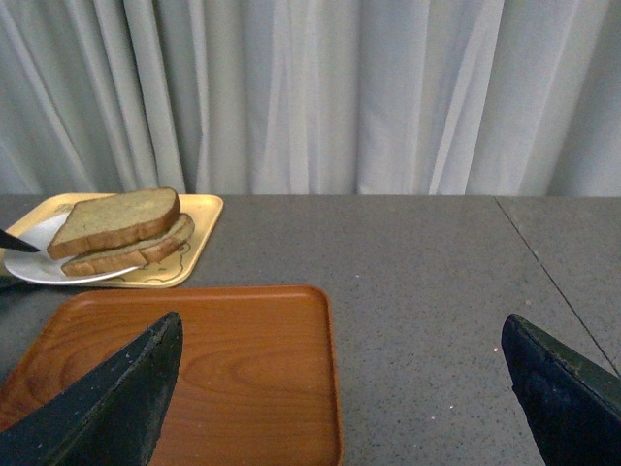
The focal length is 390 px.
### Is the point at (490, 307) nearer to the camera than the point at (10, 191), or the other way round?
point at (490, 307)

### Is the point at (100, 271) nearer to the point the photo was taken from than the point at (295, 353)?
No.

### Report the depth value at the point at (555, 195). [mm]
689

